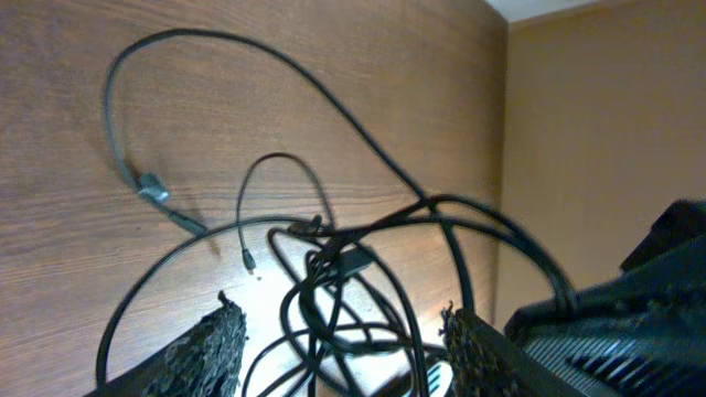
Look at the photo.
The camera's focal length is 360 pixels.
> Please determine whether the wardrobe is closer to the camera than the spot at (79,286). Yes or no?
I don't see the wardrobe anywhere in the frame.
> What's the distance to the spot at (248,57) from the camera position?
About 36.1 cm.
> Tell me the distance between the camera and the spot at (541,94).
About 87.7 cm.
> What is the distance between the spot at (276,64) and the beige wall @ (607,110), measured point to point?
About 77.1 cm.
